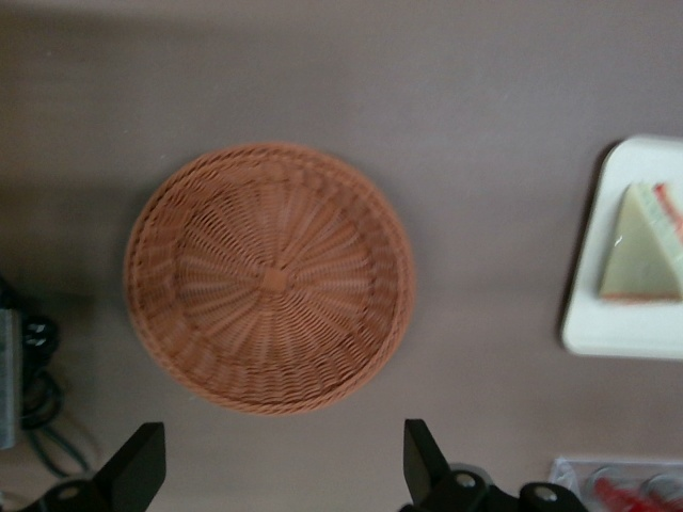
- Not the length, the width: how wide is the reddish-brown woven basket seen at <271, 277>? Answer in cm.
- 28.9 centimeters
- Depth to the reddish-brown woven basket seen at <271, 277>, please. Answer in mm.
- 460 millimeters
